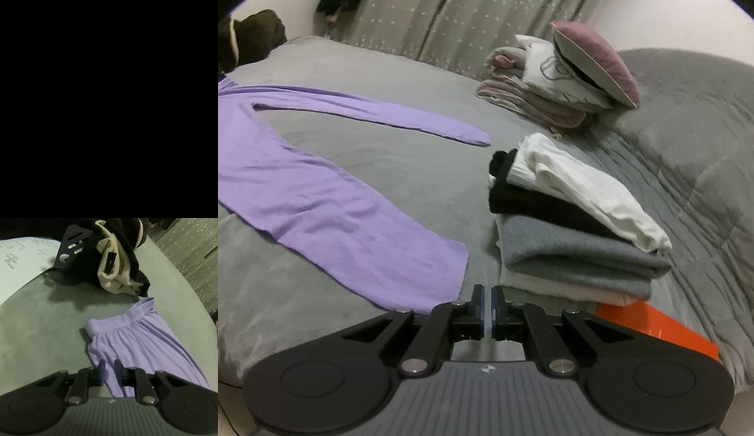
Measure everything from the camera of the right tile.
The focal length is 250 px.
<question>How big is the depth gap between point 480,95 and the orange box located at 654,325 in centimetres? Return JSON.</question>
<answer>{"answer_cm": 71.0}</answer>
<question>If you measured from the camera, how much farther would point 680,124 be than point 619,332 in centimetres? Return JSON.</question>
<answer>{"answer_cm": 45.2}</answer>
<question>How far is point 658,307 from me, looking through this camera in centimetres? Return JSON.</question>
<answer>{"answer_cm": 29.3}</answer>
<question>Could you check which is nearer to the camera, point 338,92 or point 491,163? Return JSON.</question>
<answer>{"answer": "point 491,163"}</answer>
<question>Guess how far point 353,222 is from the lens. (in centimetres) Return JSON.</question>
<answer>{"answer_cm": 20.7}</answer>
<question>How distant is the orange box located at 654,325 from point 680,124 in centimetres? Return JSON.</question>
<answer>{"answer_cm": 58.8}</answer>
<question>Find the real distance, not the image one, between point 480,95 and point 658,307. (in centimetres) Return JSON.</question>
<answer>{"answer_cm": 96.5}</answer>
